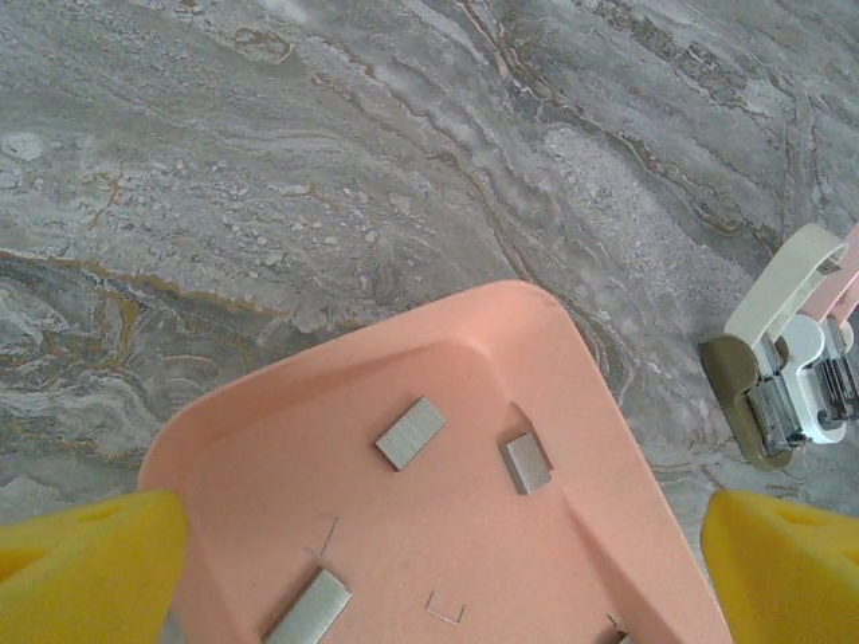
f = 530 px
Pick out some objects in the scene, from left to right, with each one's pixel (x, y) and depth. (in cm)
silver staple block: [325, 597], 15.3 cm
silver staple block: [410, 434], 17.8 cm
silver staple block: [524, 459], 19.2 cm
pink plastic tray: [536, 514], 19.2 cm
white stapler: [780, 374], 24.1 cm
pink stapler: [830, 388], 25.8 cm

